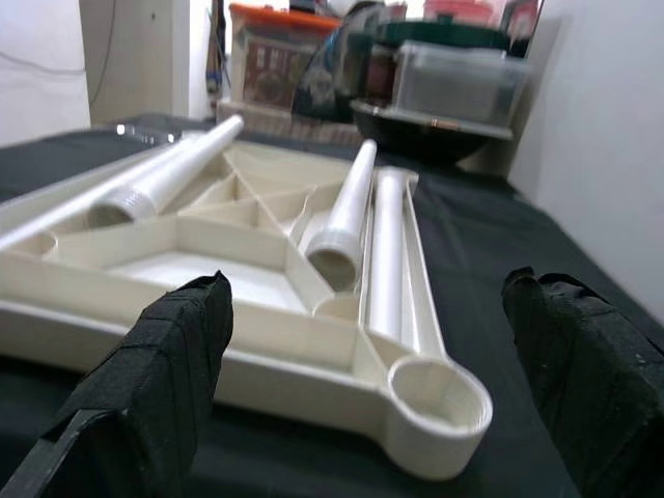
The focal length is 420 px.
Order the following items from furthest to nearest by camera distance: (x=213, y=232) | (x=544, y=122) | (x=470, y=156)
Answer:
(x=470, y=156) > (x=544, y=122) > (x=213, y=232)

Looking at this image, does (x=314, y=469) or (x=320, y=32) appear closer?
(x=314, y=469)

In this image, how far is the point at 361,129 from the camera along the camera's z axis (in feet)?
3.179

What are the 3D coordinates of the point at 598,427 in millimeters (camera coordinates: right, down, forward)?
(44, 30, 69)

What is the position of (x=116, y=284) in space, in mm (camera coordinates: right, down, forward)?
(-129, 24, 250)

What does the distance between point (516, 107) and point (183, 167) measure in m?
0.696

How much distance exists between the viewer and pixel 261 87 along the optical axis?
1.193 m

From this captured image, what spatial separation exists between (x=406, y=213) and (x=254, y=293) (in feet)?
0.724

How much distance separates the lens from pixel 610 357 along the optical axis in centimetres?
6.7

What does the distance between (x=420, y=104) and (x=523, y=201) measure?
0.309 m

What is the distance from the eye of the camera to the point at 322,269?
33.6 cm

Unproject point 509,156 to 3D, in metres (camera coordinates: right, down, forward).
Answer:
(0.360, -0.179, 0.853)

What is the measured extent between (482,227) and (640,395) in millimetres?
513

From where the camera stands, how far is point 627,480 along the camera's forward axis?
0.210 feet

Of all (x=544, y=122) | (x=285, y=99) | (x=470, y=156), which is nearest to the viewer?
(x=544, y=122)

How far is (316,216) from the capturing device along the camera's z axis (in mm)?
474

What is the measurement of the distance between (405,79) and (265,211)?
59.8 centimetres

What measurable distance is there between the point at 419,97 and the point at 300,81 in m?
0.412

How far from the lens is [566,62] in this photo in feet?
2.314

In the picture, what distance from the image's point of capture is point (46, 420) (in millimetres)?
187

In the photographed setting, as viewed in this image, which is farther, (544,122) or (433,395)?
(544,122)

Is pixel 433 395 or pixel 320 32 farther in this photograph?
pixel 320 32

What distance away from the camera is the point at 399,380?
0.698 ft
